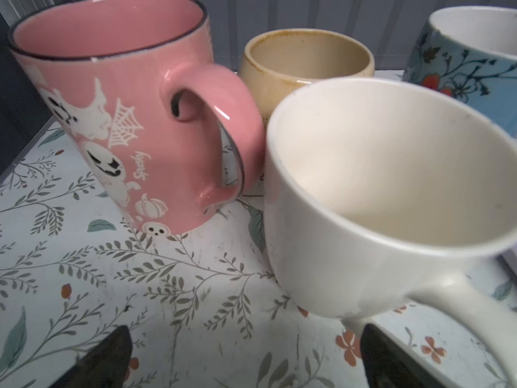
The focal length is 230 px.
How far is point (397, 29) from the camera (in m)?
0.34
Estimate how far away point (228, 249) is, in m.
0.17
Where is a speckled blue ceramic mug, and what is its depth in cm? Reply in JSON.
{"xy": [495, 56], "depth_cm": 11.3}
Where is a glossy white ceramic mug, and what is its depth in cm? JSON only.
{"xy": [379, 130], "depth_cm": 10.2}
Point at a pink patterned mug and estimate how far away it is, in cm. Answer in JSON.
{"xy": [116, 60], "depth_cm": 8.2}
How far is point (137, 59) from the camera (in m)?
0.08
